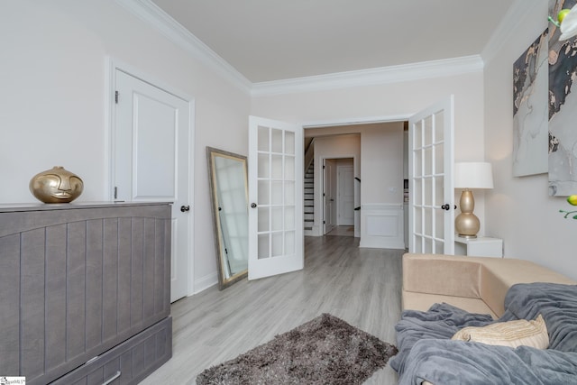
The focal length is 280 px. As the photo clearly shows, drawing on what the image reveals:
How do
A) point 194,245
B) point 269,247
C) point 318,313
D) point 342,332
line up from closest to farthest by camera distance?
point 342,332 < point 318,313 < point 194,245 < point 269,247

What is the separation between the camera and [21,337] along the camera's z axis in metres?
1.03

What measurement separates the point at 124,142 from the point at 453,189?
2.99 meters

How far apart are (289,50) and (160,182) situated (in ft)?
6.72

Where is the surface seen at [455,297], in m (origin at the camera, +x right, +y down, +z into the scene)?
(1.15, 0.72, 1.90)

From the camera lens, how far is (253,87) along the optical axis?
4.22 meters

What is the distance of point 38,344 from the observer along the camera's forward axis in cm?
108

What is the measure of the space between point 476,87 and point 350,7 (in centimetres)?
199

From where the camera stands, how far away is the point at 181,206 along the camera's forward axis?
9.25 feet

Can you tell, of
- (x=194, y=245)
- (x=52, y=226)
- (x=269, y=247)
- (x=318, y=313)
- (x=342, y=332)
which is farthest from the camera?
(x=269, y=247)

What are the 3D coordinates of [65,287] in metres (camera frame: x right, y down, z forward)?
(-0.95, 0.40, 1.18)

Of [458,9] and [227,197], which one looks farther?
[227,197]

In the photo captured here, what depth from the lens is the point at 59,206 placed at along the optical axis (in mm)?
1167

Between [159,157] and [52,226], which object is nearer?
[52,226]

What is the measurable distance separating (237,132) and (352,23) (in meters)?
1.95

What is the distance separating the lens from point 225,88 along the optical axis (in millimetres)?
3619

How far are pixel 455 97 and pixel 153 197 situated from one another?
143 inches

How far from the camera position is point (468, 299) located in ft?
6.09

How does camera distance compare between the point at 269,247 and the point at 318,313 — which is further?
the point at 269,247

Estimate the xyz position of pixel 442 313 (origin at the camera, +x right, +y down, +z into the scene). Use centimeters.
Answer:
(85, 67, 153)

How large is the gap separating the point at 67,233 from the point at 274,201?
2.67m

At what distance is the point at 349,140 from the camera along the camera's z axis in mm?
7188

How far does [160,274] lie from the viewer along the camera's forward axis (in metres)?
1.71
